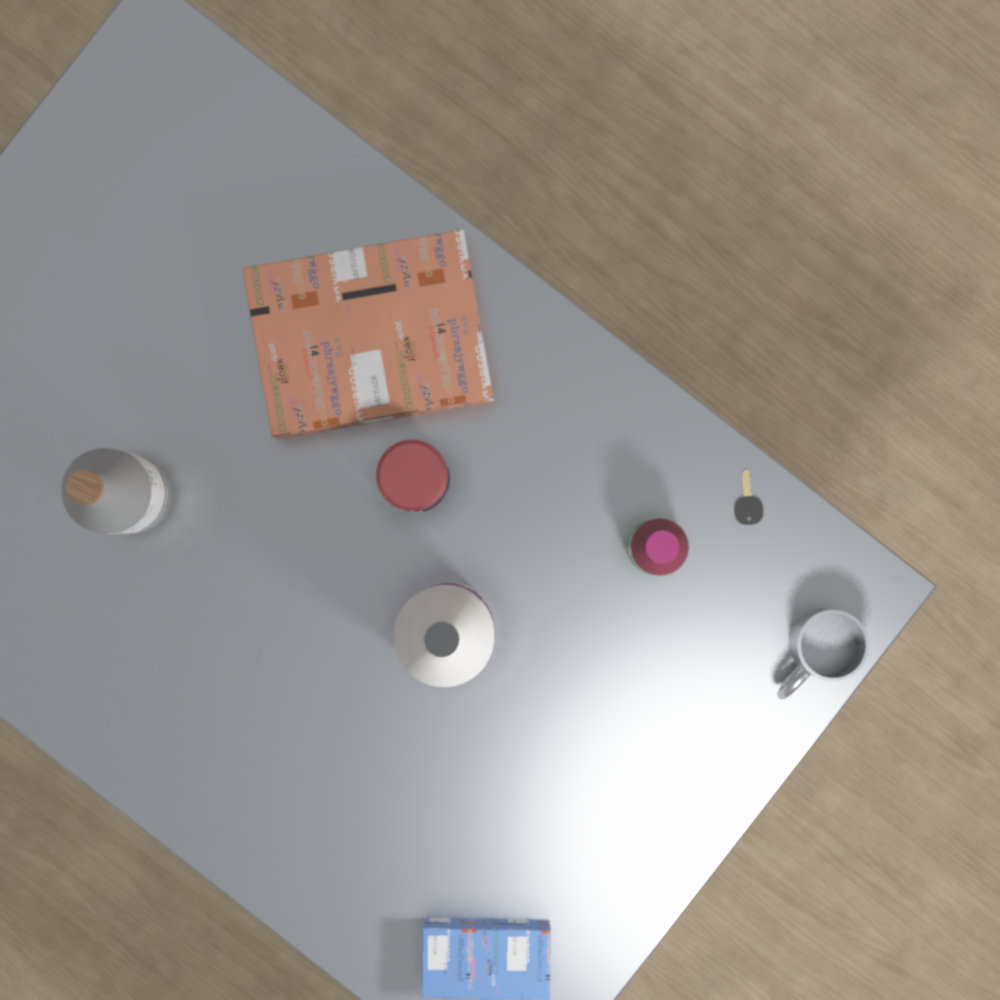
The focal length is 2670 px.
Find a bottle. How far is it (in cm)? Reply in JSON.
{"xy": [658, 546], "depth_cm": 244.2}
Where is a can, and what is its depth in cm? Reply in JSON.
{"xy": [412, 476], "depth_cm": 244.9}
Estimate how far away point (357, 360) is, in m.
2.500
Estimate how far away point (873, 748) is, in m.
3.266
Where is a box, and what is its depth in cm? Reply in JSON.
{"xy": [486, 958], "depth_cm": 249.0}
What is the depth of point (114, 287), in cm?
257.4
